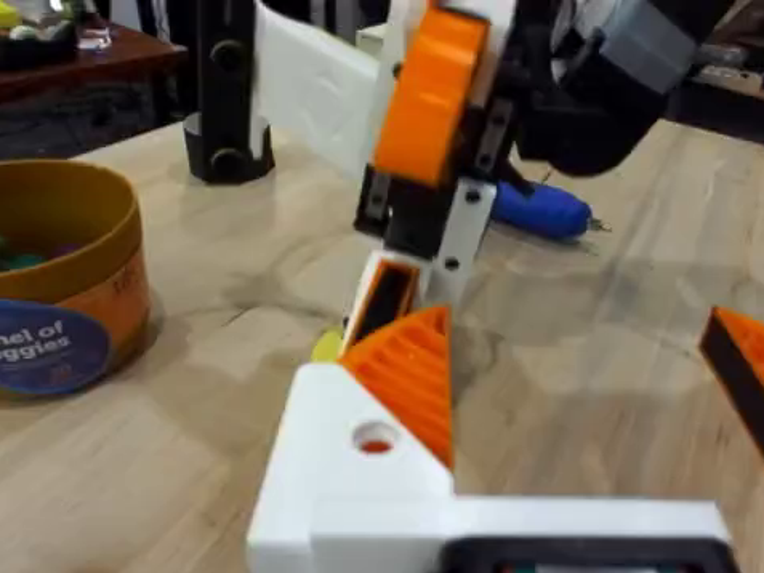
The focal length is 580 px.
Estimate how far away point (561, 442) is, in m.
0.368
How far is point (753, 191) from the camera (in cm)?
72.6
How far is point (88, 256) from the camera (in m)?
0.314
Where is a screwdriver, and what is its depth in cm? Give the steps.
Position in the image: (550, 208)
Opposite edges: (543, 235), (559, 188)
Size in pixels = sqrt((559 - 543)^2 + (235 - 188)^2) = 50 px
Actual size ≈ 4.7 cm
Distance from the camera = focal length * actual size / size in pixels = 580 * 4.7 / 50 = 54.5 cm
